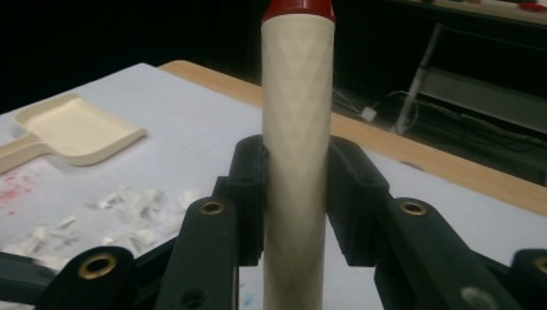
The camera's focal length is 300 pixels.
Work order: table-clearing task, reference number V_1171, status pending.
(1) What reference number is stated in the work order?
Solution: The reference number stated in the work order is V_1171.
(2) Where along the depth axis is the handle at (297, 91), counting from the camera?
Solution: 9 cm
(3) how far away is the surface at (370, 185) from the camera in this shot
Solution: 7 cm
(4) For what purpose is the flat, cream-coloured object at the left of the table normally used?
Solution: Collecting swept-up debris.
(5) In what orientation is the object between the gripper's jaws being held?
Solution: It is being held upright.
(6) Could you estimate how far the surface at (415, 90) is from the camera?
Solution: 154 cm
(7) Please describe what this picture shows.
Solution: A black gripper holds a cream-coloured cylindrical object with a red top above a white table, on which a cream dustpan and scattered white scraps are lying.
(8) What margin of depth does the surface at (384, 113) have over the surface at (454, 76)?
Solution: 33 cm
